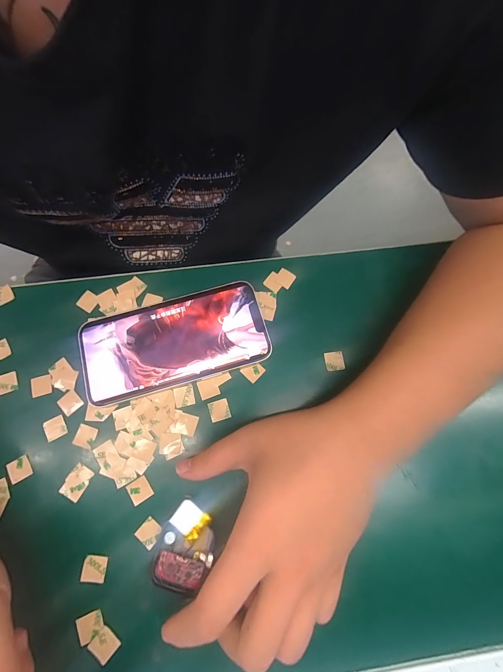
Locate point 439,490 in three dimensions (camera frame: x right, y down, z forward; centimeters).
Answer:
(29.1, 23.9, 46.0)

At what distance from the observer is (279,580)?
0.154m

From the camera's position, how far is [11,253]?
111.8 centimetres

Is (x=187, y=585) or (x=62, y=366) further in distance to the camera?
(x=62, y=366)

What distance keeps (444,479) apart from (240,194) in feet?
1.759

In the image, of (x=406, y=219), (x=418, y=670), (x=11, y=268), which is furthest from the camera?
(x=11, y=268)

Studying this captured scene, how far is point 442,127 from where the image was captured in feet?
0.600

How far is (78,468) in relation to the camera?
217mm

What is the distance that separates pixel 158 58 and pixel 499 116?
0.577 feet

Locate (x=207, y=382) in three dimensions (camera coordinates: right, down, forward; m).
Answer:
(-0.035, 0.037, 0.236)

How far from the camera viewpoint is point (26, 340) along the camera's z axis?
0.244 meters

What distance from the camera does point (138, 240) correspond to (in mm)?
267

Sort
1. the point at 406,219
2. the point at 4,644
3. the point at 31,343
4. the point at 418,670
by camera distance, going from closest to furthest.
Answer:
1. the point at 4,644
2. the point at 418,670
3. the point at 31,343
4. the point at 406,219

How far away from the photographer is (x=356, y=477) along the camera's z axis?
0.168 metres

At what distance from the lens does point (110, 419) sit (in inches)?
8.95

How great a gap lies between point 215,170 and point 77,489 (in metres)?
0.243

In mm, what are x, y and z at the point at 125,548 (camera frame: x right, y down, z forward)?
(-86, 146, 205)

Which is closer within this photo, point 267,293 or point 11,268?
point 267,293

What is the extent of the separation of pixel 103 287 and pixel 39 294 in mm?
53

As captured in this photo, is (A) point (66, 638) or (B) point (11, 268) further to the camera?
(B) point (11, 268)

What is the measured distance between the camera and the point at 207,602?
0.151m

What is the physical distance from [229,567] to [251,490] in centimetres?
3.8

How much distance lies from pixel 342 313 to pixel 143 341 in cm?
16.5
